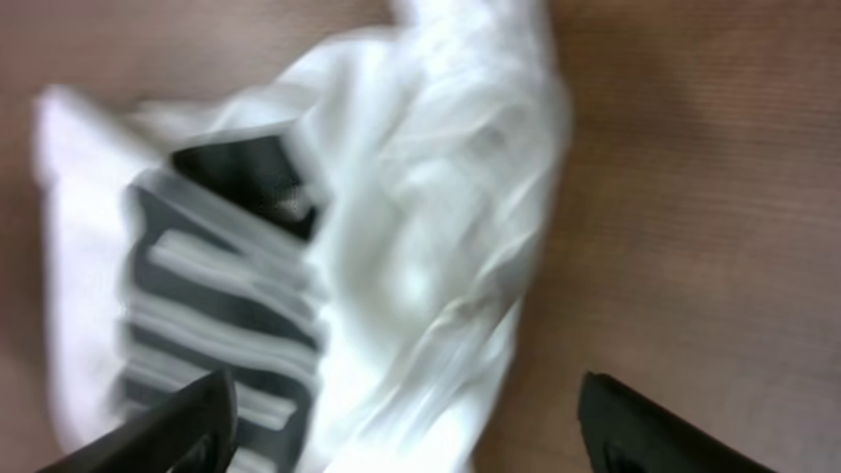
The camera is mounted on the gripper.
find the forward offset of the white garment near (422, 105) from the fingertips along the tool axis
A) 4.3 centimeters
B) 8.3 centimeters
B)
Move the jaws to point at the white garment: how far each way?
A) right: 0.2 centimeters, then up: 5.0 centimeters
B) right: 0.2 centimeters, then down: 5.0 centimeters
A)
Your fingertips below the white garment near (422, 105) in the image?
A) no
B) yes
B)
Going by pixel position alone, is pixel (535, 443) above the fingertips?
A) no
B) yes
A)
